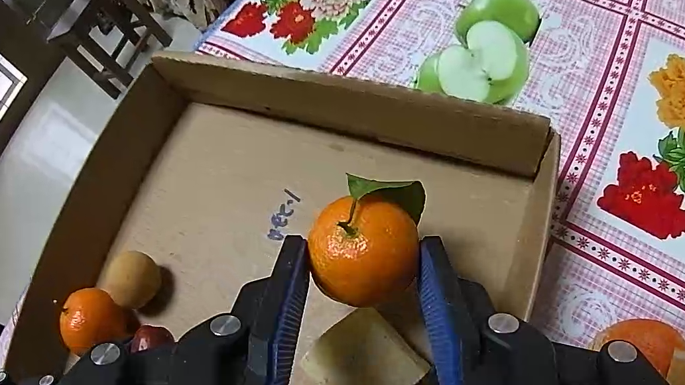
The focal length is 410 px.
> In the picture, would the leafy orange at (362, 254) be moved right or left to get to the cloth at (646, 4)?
right
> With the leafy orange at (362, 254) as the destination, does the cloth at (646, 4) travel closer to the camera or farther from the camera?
closer
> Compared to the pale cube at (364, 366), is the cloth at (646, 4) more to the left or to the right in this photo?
right
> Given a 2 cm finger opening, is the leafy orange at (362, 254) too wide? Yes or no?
Yes.
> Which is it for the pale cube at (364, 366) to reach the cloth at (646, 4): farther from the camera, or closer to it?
farther
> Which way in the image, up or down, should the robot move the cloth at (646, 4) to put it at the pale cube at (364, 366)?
down
